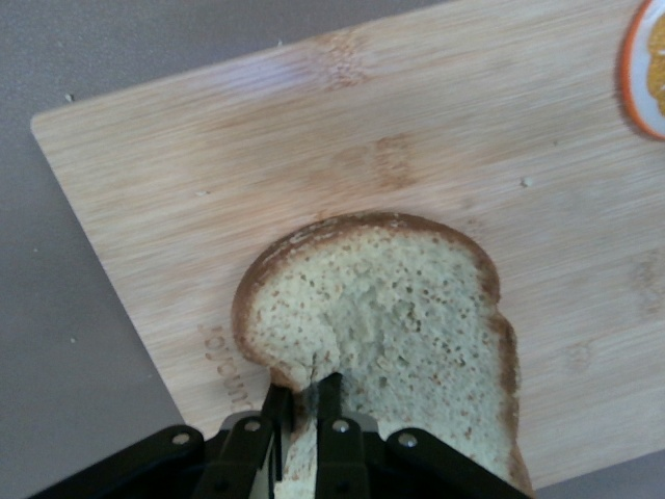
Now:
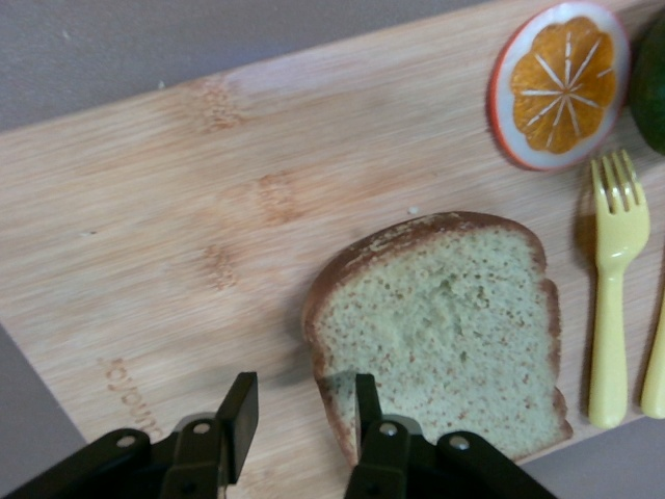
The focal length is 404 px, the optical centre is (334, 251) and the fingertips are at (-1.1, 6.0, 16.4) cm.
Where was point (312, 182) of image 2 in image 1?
[429, 147]
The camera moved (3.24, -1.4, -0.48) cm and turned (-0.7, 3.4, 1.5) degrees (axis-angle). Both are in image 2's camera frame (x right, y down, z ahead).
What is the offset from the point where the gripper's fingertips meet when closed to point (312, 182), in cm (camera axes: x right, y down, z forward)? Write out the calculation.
Same point in image 1: (429, 147)
Lens distortion: small
Corrected for the turn = (429, 147) rotated by (0.7, -3.4, -1.5) degrees = (402, 141)
Parallax in x = 402 - 312 = 90 px
Pixels from centre = 402 - 334 = 68 px
Depth = (focal length × move right - pixels from centre × move ahead) / parallax = (404 × 3.24 - 68 × (-0.48)) / 90 = (1308.96 - (-32.64)) / 90 = 1341.6 / 90 = 14.9 cm
Right of the camera = (x - centre x) × depth / focal length = (312 - 334) × 14.9 / 404 = -0.8 cm
Down from the camera = (y - centre y) × depth / focal length = (182 - 251) × 14.9 / 404 = -2.5 cm
Offset = (right, down, depth) - fingertips = (-0.8, -2.5, 14.9) - (-1.1, 6.0, 16.4) = (0.3, -8.5, -1.5) cm
Between the fingers? no
